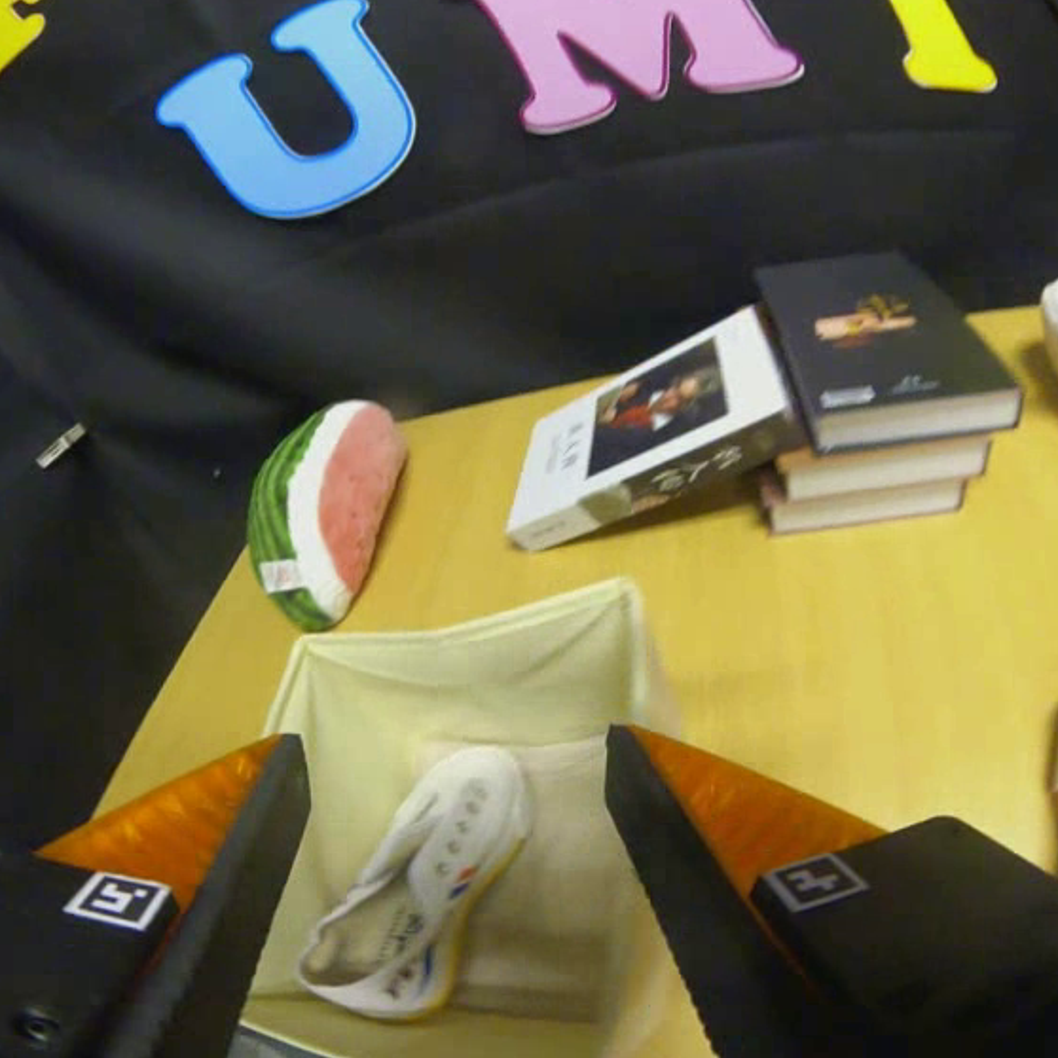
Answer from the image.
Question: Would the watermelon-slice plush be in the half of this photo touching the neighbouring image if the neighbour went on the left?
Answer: yes

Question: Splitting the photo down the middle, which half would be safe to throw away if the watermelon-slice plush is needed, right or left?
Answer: right

